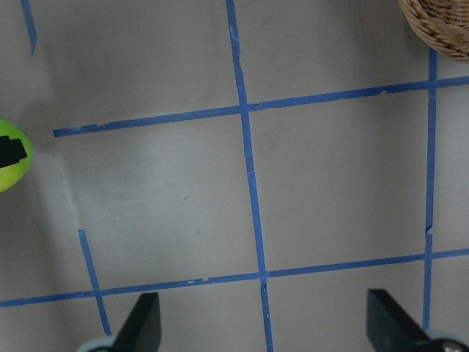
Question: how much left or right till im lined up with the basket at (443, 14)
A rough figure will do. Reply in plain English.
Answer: I'd say 0.23 meters to the right.

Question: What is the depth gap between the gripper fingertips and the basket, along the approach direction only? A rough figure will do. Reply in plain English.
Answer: Approx. 0.25 meters.

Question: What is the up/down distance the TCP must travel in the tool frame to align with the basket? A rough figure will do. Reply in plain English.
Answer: It's 0.22 meters up.

